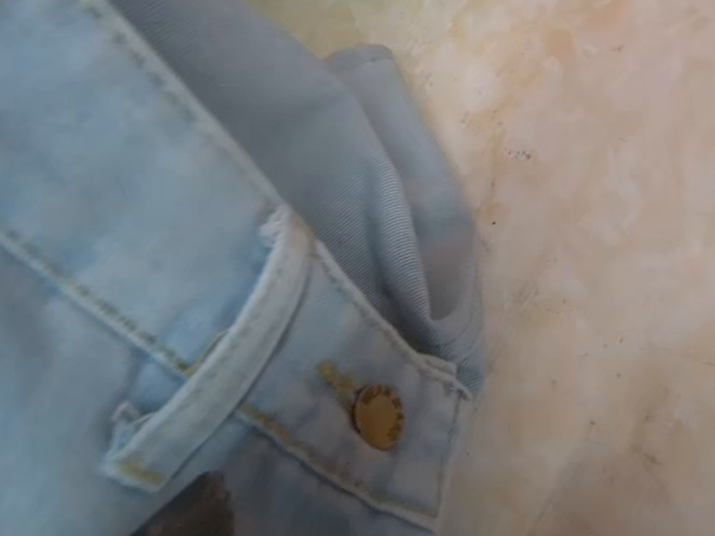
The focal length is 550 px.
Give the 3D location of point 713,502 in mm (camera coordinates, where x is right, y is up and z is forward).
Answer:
(109, -69, 157)

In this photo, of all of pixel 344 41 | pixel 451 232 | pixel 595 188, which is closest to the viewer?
pixel 595 188

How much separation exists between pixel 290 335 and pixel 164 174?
0.043 metres

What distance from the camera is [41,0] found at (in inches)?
4.07

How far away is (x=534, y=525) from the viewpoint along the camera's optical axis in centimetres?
18.6

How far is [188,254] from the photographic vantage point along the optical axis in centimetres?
12.3

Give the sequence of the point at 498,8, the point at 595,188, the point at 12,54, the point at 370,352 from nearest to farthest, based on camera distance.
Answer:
the point at 12,54 → the point at 370,352 → the point at 595,188 → the point at 498,8

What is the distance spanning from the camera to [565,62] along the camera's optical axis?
22.3cm

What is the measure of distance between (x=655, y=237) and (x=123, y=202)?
165 millimetres

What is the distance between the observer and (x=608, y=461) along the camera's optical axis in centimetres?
17.7

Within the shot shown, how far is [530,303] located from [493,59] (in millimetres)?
113

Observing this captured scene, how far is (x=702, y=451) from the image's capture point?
16.1 cm

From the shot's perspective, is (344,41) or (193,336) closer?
(193,336)

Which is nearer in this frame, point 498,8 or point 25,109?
point 25,109

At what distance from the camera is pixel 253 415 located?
13.4 cm

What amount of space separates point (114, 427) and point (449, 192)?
15.2 cm

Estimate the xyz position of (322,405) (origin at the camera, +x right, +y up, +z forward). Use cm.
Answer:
(-0.6, -3.1, 14.7)

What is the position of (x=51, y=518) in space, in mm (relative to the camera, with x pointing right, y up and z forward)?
(-49, -38, 117)

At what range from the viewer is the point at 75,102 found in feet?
0.359

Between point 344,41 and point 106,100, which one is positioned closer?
point 106,100

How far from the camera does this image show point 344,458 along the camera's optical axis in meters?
0.152

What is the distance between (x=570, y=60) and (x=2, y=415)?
214 millimetres

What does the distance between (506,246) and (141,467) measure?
14.3 cm
